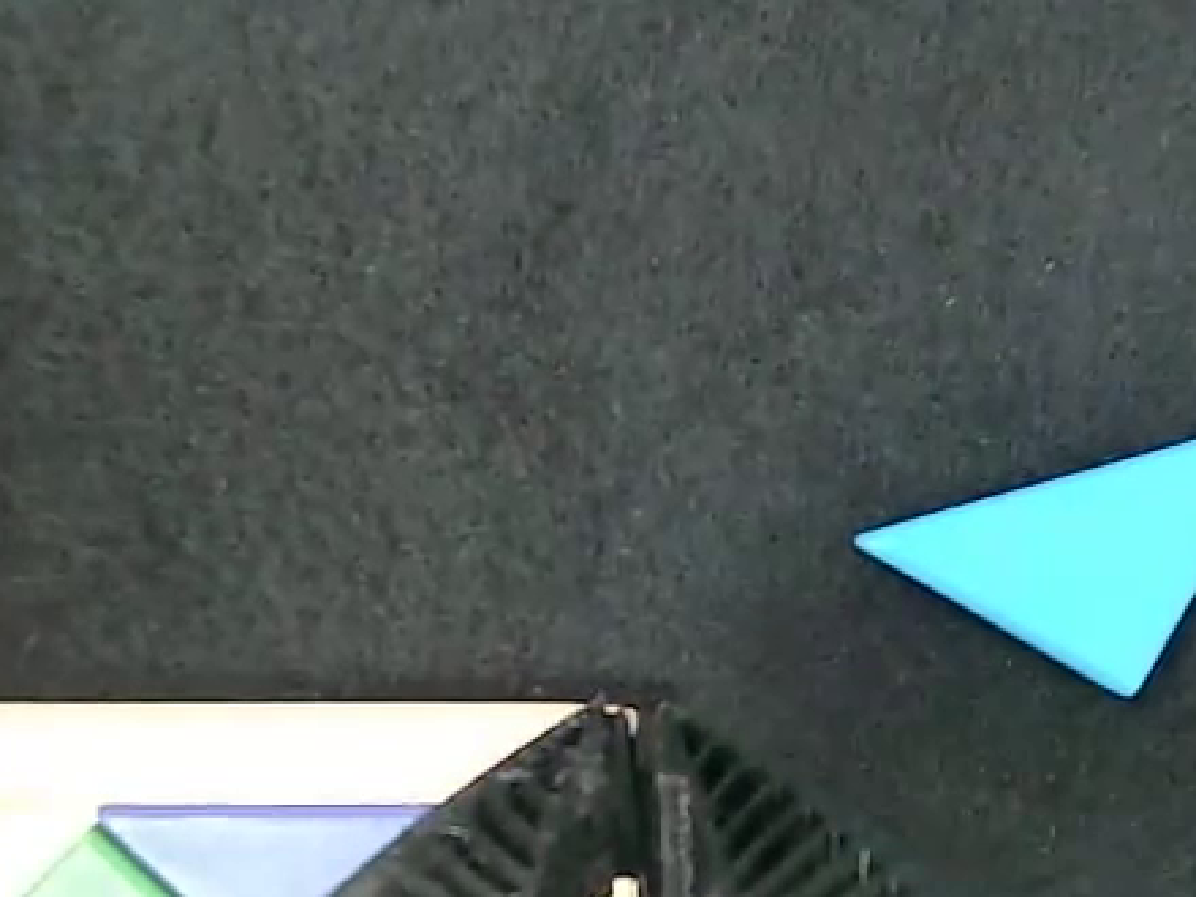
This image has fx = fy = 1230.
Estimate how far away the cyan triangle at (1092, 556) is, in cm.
13.8
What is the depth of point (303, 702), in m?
0.14
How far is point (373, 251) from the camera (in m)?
0.14
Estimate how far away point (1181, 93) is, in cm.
13.5
